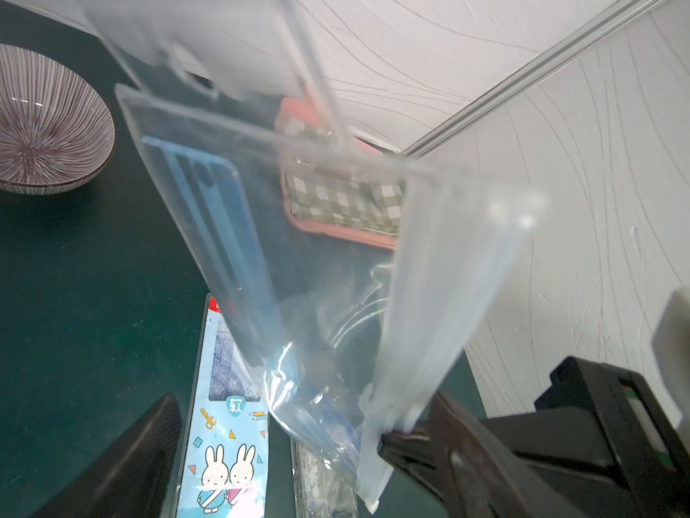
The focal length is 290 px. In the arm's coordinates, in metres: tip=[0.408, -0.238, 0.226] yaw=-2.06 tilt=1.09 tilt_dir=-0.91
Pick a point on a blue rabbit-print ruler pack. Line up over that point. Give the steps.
Blue rabbit-print ruler pack: pixel (221, 490)
Where the gripper would land: (146, 411)
Gap right in the picture ≈ 0.073 m
Gap up in the picture ≈ -0.059 m
Picture right, in the arm's axes = (cos(yaw), sin(yaw)) = (cos(-2.06), sin(-2.06)) = (-0.470, -0.883)
Picture up, in the arm's axes = (-sin(yaw), cos(yaw)) = (0.883, -0.470)
Move = gap right · picture right + gap up · picture up = 0.073 · (-0.470, -0.883) + (-0.059) · (0.883, -0.470) = (-0.086, -0.037) m
Goal = tip + move = (0.408, -0.238) + (-0.086, -0.037) = (0.322, -0.275) m
Distance to move = √((-0.086)² + (-0.037)²) = 0.094 m
Lined up before moving (within 0.02 m)? 0.094 ≥ 0.02, so no
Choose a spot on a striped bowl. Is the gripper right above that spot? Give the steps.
Striped bowl: pixel (14, 119)
Where the gripper would land: (146, 411)
Gap right in the picture ≈ -0.148 m
Gap up in the picture ≈ 0.200 m
Picture right, in the arm's axes = (cos(yaw), sin(yaw)) = (cos(-2.06), sin(-2.06)) = (-0.470, -0.883)
Picture up, in the arm's axes = (-sin(yaw), cos(yaw)) = (0.883, -0.470)
Move = gap right · picture right + gap up · picture up = -0.148 · (-0.470, -0.883) + 0.200 · (0.883, -0.470) = (0.246, 0.037) m
Goal = tip + move = (0.408, -0.238) + (0.246, 0.037) = (0.654, -0.201) m
Distance to move = √(0.246² + 0.037²) = 0.249 m
Lined up (within 0.02 m)? 0.249 ≥ 0.02, so no
